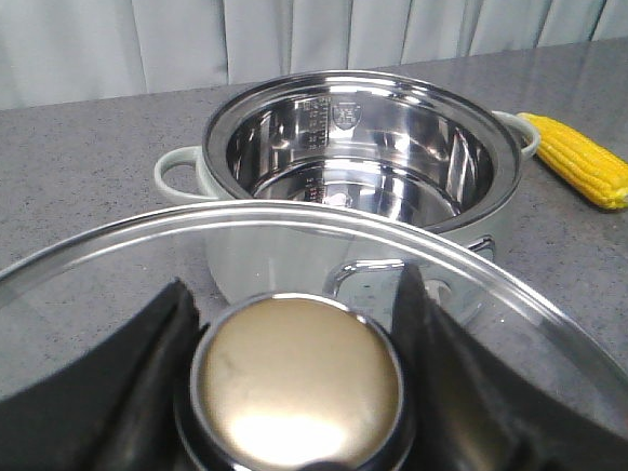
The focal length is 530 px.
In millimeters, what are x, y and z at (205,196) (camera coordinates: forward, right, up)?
(368, -75, 28)

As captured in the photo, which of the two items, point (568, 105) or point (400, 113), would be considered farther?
point (568, 105)

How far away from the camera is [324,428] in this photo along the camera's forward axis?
8.9 centimetres

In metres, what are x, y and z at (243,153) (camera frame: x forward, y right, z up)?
(0.433, -0.058, 0.067)

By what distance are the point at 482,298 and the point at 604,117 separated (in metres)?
0.67

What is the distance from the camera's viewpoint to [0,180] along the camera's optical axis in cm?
56.5

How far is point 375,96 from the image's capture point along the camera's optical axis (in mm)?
482

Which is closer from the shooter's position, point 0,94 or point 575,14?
point 0,94

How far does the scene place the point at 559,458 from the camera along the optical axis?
2.59 inches

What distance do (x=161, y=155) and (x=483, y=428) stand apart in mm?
584

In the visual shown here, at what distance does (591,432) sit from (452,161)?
0.40 metres

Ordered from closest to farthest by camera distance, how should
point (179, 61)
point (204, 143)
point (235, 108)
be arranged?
point (204, 143) < point (235, 108) < point (179, 61)

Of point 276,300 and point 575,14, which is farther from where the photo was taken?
point 575,14

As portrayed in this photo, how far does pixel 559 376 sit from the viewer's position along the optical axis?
0.16 metres

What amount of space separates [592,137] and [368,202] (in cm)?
36.6

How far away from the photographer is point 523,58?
874 mm

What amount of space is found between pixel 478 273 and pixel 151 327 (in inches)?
4.58

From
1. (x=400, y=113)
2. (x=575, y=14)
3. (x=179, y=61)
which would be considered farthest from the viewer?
(x=575, y=14)

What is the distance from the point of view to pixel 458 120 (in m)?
0.44

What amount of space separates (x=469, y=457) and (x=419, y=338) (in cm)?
2.8

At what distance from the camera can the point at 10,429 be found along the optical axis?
0.07 meters

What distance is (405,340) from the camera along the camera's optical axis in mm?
112

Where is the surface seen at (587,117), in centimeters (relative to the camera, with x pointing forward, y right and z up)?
(72.0, 36.9, 16.0)
